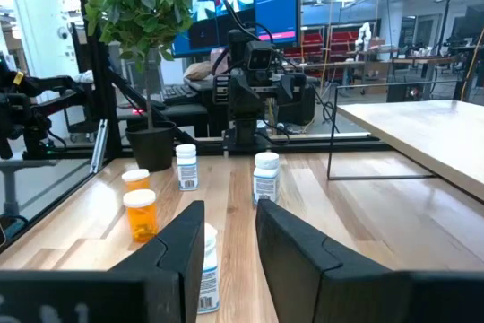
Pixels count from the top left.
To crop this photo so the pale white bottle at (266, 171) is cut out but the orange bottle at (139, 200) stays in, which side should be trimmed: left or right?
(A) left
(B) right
(B) right
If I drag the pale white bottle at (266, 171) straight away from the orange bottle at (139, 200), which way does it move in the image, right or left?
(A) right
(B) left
(A) right
